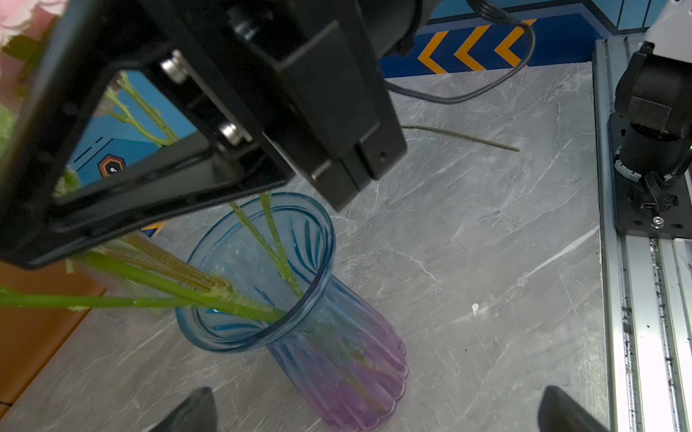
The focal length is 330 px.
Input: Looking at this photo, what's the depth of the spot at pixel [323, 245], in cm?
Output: 20.0 cm.
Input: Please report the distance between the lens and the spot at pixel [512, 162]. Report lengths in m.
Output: 0.463 m.
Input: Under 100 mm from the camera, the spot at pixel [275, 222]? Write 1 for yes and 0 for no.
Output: 0
